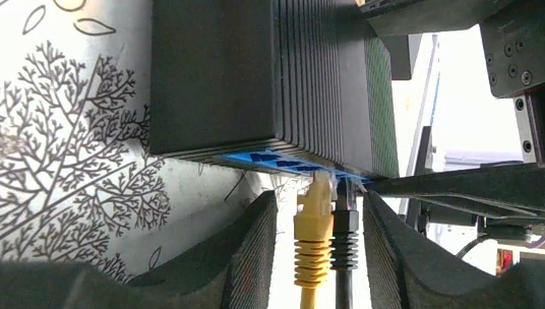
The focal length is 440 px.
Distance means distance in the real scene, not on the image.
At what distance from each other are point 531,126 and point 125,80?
174 mm

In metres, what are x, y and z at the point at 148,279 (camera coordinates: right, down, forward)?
(-0.021, 0.022, 0.081)

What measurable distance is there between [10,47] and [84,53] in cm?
1.4

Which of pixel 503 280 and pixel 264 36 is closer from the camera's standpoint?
pixel 503 280

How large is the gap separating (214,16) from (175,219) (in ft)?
0.169

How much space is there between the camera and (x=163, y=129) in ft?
0.315

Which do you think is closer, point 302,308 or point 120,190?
point 120,190

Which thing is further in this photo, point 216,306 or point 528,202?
point 528,202

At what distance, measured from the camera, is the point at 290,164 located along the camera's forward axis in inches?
4.76

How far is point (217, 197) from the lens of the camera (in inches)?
5.15

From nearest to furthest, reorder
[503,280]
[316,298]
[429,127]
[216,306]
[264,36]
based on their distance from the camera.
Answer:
[503,280]
[216,306]
[264,36]
[316,298]
[429,127]

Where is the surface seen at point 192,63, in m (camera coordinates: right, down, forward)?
(-0.016, -0.019, 0.094)

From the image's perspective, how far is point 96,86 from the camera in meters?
0.090

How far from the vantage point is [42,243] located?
0.270 feet

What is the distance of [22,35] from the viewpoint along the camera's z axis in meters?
0.076

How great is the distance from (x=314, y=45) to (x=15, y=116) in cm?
6.6

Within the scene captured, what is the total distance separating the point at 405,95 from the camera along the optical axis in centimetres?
42.6

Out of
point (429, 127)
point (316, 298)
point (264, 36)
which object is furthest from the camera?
point (429, 127)

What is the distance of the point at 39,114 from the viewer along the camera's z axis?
0.263 ft

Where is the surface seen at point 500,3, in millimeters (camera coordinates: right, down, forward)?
(100, -66, 178)

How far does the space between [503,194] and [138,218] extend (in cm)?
12.0

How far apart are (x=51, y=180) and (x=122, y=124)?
1.9 cm

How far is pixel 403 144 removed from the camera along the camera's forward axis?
0.422 meters
